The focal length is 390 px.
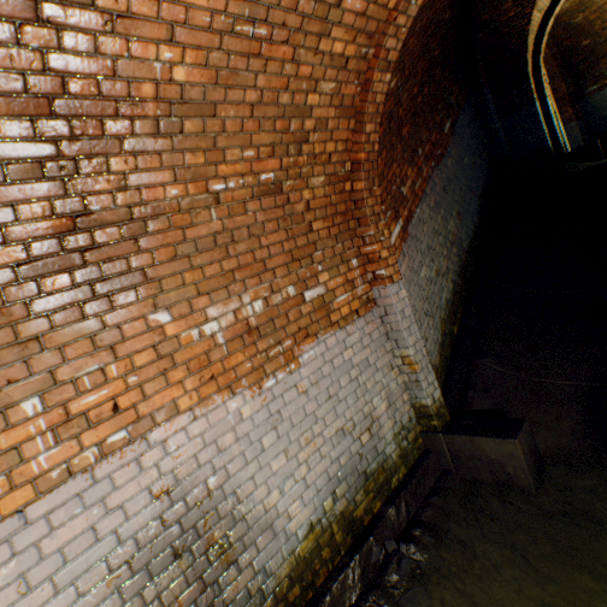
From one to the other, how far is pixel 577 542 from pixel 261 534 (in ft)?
8.27

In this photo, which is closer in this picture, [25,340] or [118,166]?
[25,340]

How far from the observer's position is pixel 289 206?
3.14 meters

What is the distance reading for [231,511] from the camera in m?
2.58

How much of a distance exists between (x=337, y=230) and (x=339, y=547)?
8.70ft

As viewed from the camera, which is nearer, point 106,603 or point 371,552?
point 106,603

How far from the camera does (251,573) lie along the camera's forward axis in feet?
8.55

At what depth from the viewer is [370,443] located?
3.59 m

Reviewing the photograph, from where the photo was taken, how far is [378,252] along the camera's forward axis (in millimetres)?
3757

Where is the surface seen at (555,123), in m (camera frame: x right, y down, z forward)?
(6.97, -5.02, 10.58)

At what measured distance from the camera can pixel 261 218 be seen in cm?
293

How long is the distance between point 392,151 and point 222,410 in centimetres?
356

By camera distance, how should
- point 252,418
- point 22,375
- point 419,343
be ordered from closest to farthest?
1. point 22,375
2. point 252,418
3. point 419,343

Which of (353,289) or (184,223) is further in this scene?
(353,289)

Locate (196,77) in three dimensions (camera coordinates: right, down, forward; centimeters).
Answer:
(-62, -131, 215)

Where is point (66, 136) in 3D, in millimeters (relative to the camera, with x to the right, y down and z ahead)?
(-1155, -818, 1807)

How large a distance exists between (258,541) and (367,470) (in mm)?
1213

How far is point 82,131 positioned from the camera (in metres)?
1.85

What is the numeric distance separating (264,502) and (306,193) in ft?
7.89

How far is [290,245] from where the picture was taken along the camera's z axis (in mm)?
3190

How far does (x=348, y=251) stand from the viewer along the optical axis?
375 cm

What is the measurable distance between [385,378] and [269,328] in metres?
1.52

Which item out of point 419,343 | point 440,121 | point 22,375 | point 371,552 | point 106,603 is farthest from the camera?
point 440,121
